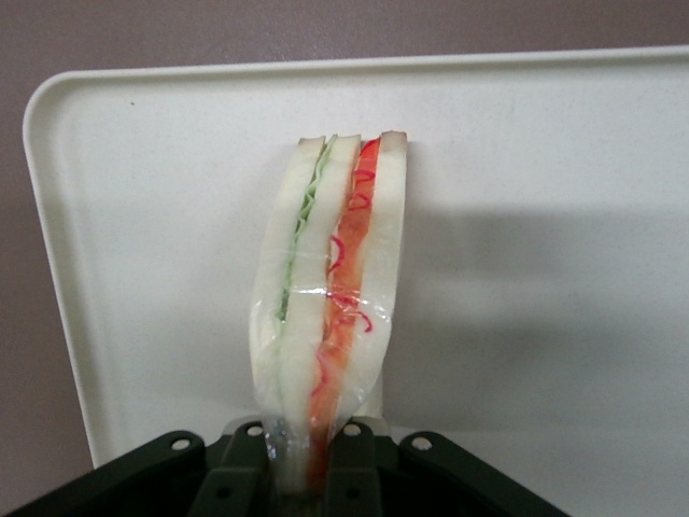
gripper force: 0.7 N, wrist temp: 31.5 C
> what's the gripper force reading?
The gripper force reads 0.7 N.
> Estimate the distance from the camera to the tray near (538, 215). Report lengths in inches.
approx. 7.6 inches
> Can you tell if the sandwich near (328, 280) is more than 10 inches away from the camera? Answer yes or no.
no
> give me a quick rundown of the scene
A clear-wrapped sandwich with green and reddish-orange fillings is at the tips of a black gripper. Behind it is a mostly empty off-white tray with a raised rim, on a brownish-grey surface.
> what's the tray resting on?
a brownish-grey surface
> Kindly provide the distance between the tray near (538, 215) and the sandwich near (328, 280). Report lengths in inches.
approx. 4.4 inches
> how far is pixel (411, 197) from pixel (337, 215) in real life
Report lengths in inches.
approx. 2.1 inches
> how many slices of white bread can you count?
There are three slices of white bread.
